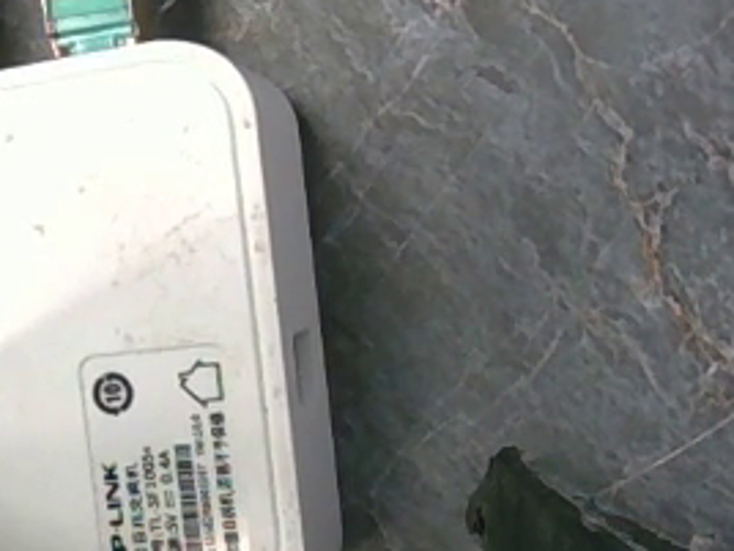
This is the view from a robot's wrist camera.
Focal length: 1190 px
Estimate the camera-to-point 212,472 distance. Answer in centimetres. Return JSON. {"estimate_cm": 13.6}
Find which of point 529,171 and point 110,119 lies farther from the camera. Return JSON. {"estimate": "point 529,171"}
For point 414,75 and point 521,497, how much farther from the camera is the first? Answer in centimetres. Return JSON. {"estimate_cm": 2.1}
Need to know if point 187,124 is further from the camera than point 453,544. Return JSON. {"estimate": false}
